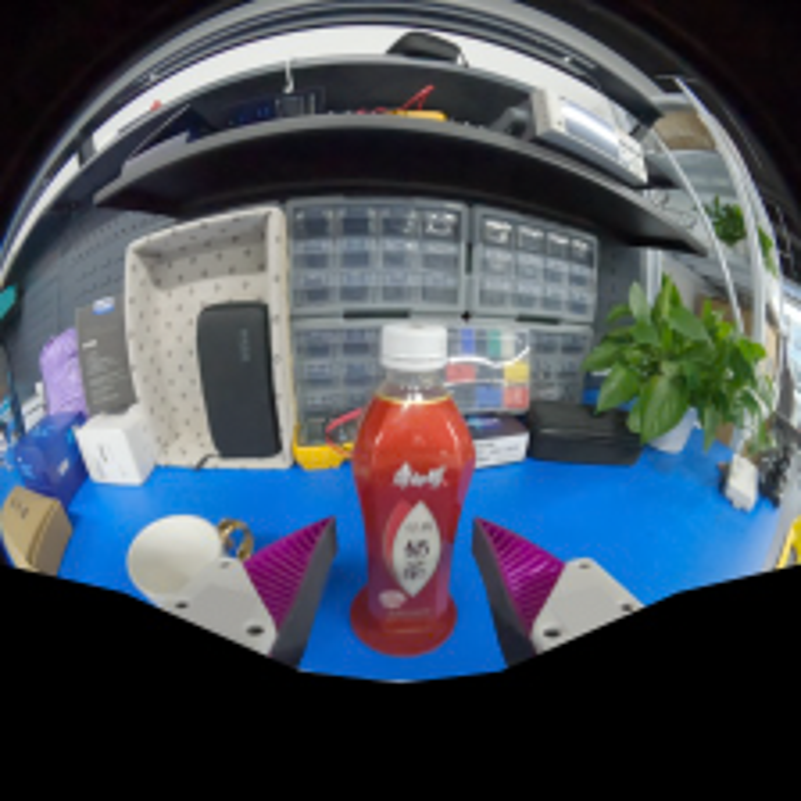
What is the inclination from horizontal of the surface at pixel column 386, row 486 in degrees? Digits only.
87
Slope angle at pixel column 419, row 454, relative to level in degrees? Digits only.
71
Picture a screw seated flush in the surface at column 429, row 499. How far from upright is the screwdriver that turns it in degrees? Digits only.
87
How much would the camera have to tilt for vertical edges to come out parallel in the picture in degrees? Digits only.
21
